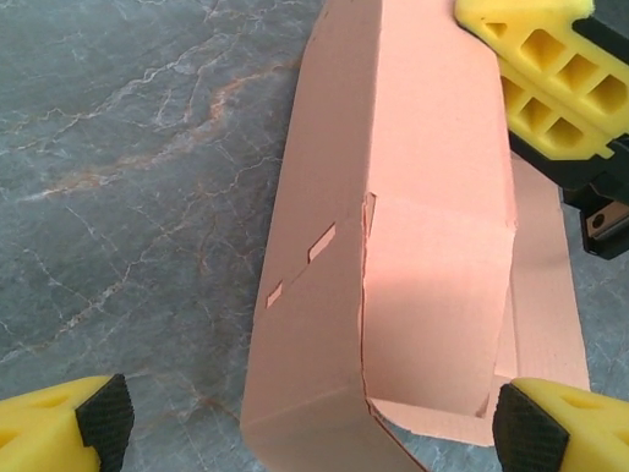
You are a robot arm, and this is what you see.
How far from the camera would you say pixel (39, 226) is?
It's about 7 inches away.
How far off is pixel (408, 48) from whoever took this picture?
Roughly 5 inches from the viewpoint.
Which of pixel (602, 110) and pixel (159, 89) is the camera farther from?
I think pixel (159, 89).
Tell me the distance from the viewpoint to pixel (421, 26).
I'd say 6 inches.
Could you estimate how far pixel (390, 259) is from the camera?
It's roughly 4 inches from the lens.
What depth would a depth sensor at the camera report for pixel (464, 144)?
5 inches or so.
